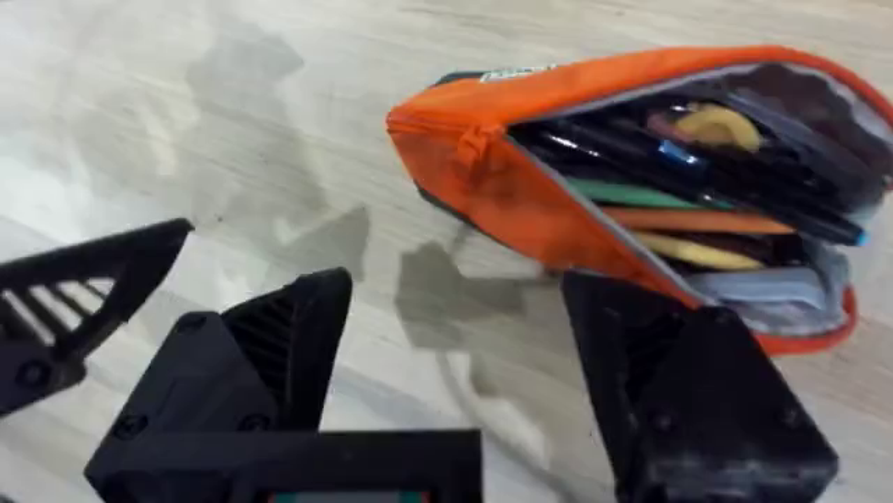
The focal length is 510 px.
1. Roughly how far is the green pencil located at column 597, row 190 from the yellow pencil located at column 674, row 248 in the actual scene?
I'd say 4.8 centimeters.
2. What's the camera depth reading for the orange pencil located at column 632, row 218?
I'd estimate 25.5 centimeters.
